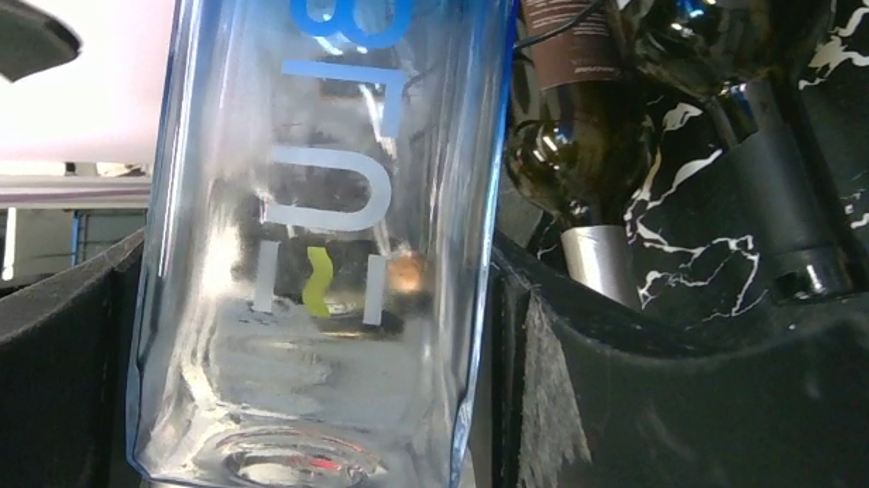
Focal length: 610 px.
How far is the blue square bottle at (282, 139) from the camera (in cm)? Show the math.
True size ≈ 5.8 cm
Endpoints: (161, 127), (497, 163)
Size in pixels = √((497 − 161)² + (163 − 127)²) = 338 px
Depth = focal length × true size ÷ size in pixels = 610 × 5.8 ÷ 338 = 10.5 cm
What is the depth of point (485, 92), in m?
0.103
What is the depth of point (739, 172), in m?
0.214
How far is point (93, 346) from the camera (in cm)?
8.8
